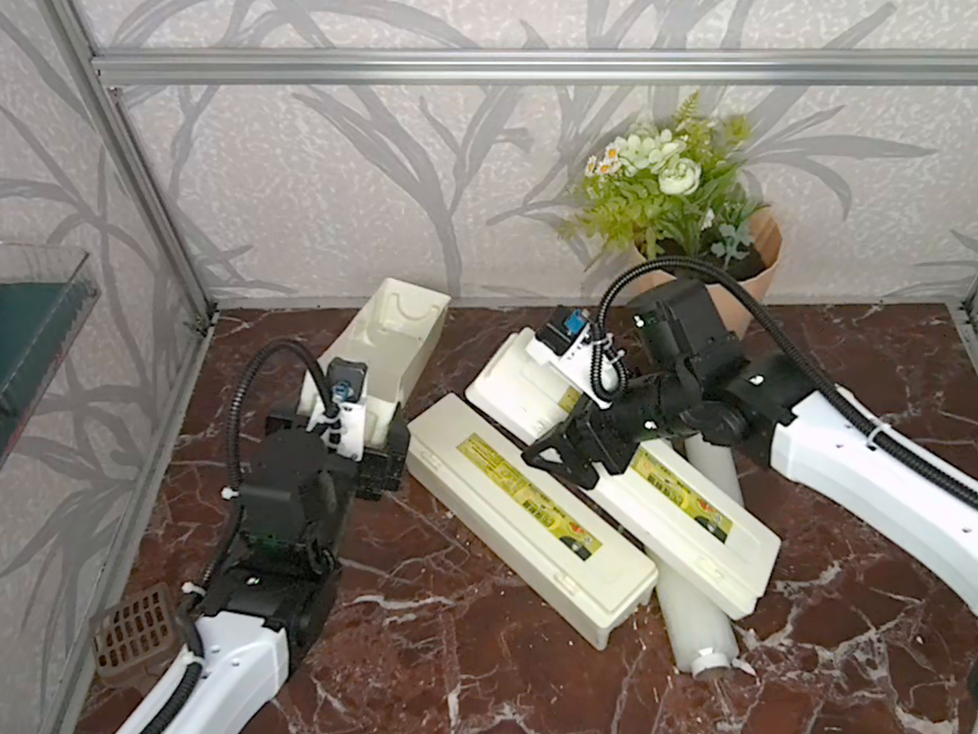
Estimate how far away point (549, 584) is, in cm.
86.6
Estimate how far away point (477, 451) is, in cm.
95.6
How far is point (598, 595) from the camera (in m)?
0.845
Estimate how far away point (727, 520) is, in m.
0.794
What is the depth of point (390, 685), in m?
0.873
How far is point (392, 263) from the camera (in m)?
1.212
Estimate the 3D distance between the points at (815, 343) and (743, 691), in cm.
53.2
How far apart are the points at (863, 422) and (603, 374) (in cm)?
22.2
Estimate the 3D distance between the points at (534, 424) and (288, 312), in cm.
62.5
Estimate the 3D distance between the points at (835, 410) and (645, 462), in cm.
24.6
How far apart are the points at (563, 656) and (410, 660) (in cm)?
16.8
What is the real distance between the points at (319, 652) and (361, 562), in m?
0.110
